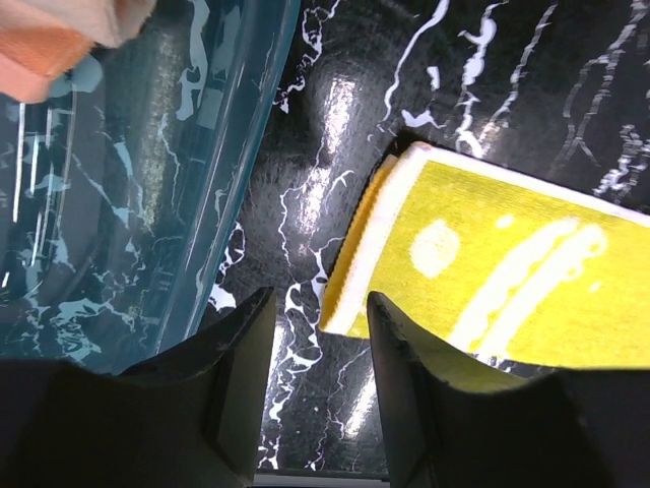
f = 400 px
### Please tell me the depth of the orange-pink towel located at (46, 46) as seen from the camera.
5.7 in

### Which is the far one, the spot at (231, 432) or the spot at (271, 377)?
the spot at (271, 377)

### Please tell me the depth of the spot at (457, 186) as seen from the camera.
8.5 in

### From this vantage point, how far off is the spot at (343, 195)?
8.5 in

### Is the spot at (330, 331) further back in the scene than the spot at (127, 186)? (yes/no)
yes

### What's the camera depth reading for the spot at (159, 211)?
8.2 in

